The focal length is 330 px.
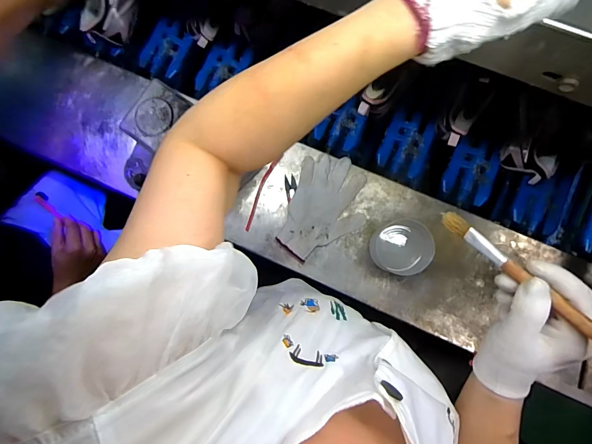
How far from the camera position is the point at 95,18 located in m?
0.665

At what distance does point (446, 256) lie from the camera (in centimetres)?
62.8

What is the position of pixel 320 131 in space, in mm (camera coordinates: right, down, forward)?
(51, -190, 697)

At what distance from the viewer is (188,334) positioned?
0.181m

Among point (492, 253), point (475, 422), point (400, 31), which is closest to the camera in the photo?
point (400, 31)

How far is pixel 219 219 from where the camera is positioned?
27.0 centimetres

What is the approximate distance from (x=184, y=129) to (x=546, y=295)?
1.029 feet

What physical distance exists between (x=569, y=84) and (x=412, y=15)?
0.194 metres

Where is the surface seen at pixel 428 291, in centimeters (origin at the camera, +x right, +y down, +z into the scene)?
(24.9, 13.0, 62.9)

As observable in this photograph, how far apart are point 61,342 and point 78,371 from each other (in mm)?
15

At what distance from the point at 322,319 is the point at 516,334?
6.28 inches

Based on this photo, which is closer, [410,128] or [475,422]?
[475,422]

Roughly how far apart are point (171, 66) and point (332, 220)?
0.495 metres

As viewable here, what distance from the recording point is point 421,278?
2.067 feet

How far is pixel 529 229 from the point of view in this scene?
2.164ft

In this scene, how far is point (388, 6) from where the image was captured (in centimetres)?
23.8

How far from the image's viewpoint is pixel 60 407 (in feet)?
0.458

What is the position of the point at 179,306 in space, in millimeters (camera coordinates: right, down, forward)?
(-61, 44, 174)

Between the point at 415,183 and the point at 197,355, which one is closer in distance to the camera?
the point at 197,355

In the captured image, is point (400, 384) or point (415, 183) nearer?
point (400, 384)

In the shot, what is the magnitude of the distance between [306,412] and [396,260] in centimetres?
43.3

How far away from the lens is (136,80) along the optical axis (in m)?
0.696

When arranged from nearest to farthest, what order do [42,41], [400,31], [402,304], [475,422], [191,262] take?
[191,262], [400,31], [475,422], [402,304], [42,41]
